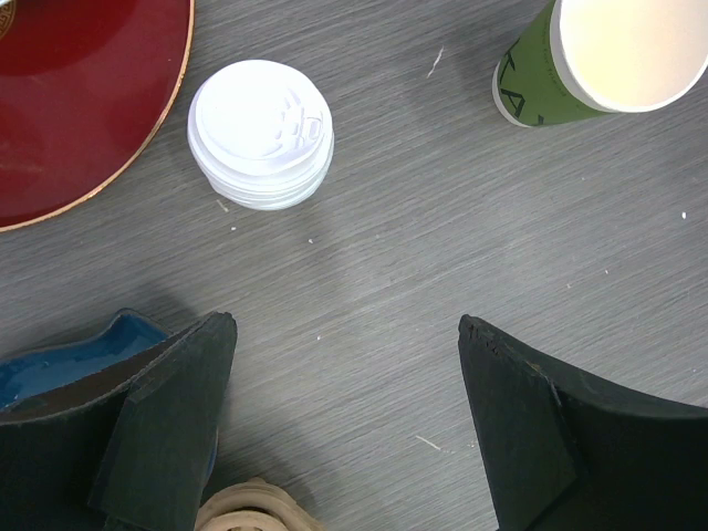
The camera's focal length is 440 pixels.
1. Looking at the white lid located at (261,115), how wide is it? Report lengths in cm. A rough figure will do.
around 8 centimeters
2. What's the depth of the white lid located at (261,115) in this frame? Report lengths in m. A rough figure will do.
around 0.27 meters
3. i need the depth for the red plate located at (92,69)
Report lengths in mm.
around 287 millimeters
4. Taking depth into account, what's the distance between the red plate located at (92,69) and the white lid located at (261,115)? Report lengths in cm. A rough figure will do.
around 13 centimeters
